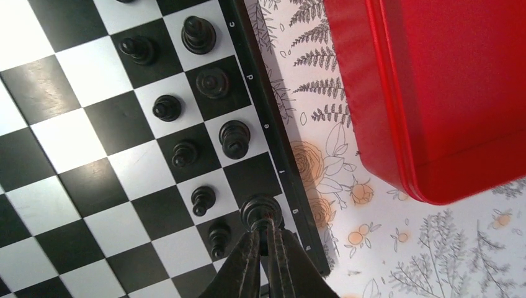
**Question:** Please work out how wide the tiny glossy black pawn at (167, 108) is. Answer in centimeters.
**Answer:** 1.5cm

**Question:** Of the two, the red tray and the tiny glossy black pawn at (167, 108), which is closest to the camera?
**Answer:** the tiny glossy black pawn

**Question:** In three-dimensional space, how far apart are the red tray at (432, 53) and the tiny glossy black pawn at (167, 108) in centimeters?
**Answer:** 18.4cm

**Question:** Tell me the distance from the viewpoint to the board. Answer in centimeters.
**Answer:** 17.4cm

